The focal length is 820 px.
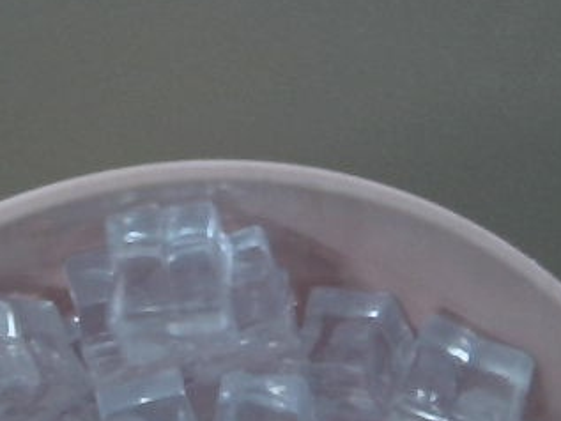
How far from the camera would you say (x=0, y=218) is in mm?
212

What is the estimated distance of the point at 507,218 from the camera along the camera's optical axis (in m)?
0.260

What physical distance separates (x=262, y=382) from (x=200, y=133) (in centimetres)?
7.7

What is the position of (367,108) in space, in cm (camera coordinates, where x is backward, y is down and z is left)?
(-24.7, -3.1, -2.6)

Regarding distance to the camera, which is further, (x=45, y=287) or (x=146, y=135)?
(x=146, y=135)

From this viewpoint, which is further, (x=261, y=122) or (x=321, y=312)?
(x=261, y=122)

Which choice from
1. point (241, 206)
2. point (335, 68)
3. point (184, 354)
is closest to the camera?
point (184, 354)

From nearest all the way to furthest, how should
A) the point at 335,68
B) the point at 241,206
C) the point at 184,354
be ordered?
the point at 184,354, the point at 241,206, the point at 335,68

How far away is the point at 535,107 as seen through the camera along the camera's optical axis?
0.265 m

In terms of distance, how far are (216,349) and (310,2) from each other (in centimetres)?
11.2

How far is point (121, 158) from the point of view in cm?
22.5

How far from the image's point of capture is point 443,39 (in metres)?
0.256

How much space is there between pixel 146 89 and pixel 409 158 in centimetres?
8.2

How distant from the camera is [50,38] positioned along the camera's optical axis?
220mm

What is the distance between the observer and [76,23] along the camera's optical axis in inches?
8.73

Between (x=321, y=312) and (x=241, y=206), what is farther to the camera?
(x=241, y=206)

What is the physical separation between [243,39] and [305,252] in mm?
65

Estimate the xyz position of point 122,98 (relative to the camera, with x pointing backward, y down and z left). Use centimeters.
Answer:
(-22.5, -3.1, 4.4)

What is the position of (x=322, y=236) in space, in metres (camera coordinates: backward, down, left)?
(-0.225, 0.007, -0.011)

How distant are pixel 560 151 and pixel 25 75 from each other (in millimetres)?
166

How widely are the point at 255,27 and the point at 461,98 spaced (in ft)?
0.225

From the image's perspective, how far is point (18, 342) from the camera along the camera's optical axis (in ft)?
0.569

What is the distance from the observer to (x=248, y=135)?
0.236m
